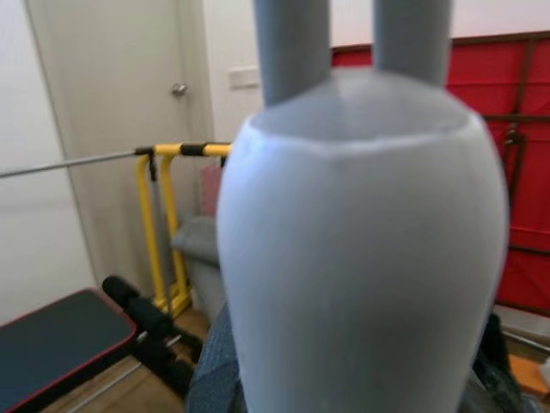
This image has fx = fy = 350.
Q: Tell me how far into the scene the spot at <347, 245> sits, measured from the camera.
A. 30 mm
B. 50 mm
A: B. 50 mm
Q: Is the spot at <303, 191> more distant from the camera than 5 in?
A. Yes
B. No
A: B. No
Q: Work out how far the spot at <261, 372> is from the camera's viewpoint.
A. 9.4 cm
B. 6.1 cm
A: B. 6.1 cm
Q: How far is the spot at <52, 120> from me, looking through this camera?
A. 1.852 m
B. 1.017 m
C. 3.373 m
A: B. 1.017 m
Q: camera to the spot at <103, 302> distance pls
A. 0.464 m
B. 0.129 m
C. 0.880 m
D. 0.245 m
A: C. 0.880 m
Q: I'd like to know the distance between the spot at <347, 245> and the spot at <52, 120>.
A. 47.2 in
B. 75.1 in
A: A. 47.2 in
